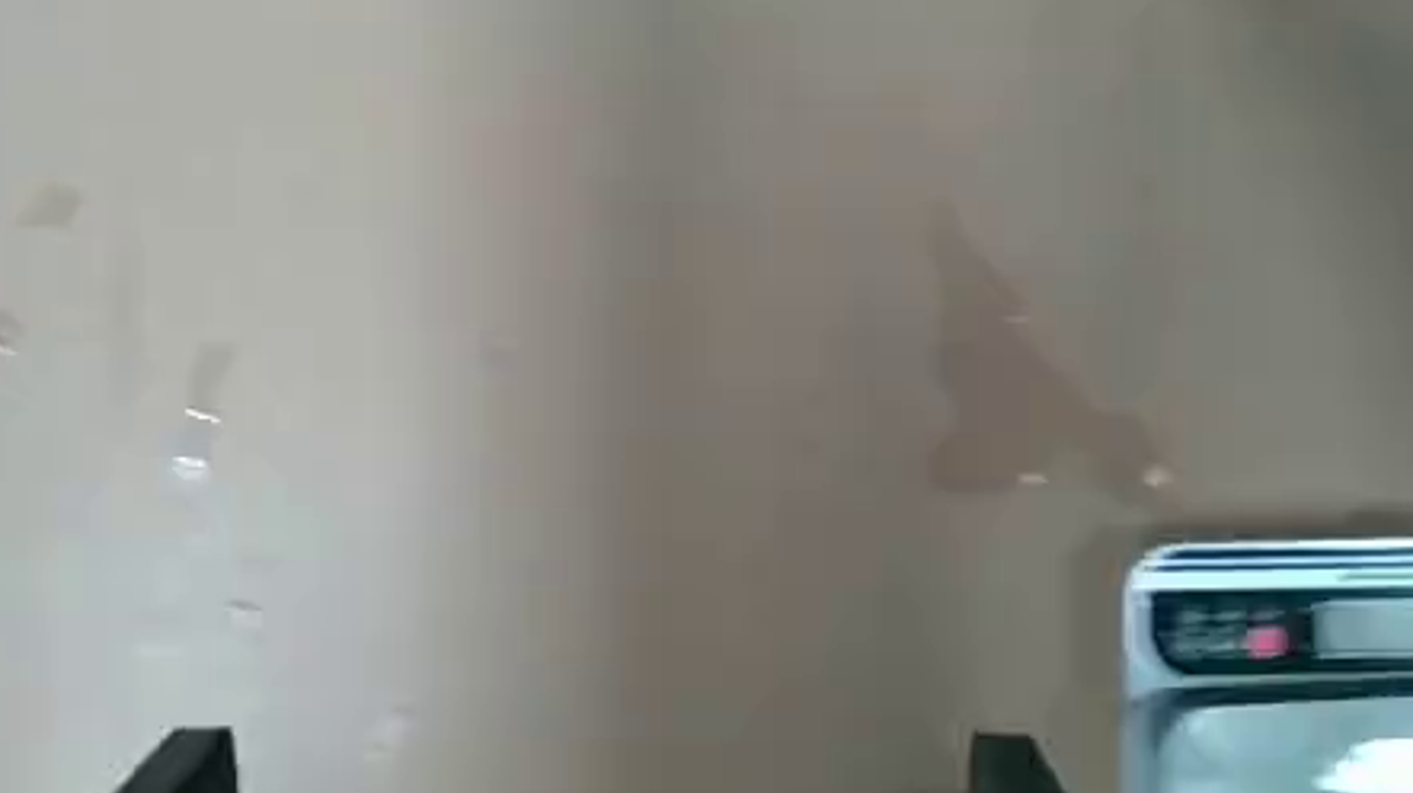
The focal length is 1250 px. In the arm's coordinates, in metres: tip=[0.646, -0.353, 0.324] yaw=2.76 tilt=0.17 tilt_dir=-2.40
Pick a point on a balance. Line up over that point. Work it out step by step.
Balance: pixel (1318, 743)
Where the gripper would land: (607, 504)
Gap right in the picture ≈ 0.264 m
Gap up in the picture ≈ -0.089 m
Picture right, in the arm's axes = (cos(yaw), sin(yaw)) = (cos(2.76), sin(2.76)) = (-0.928, 0.372)
Picture up, in the arm's axes = (-sin(yaw), cos(yaw)) = (-0.372, -0.928)
Move = gap right * picture right + gap up * picture up = 0.264 * (-0.928, 0.372) + (-0.089) * (-0.372, -0.928) = (-0.212, 0.181) m
Target = tip + move = (0.646, -0.353) + (-0.212, 0.181) = (0.434, -0.172) m
Distance to move = sqrt((-0.212)^2 + 0.181^2) = 0.279 m
Lined up to begin with (within 0.02 m)? 0.279 >= 0.02, so no
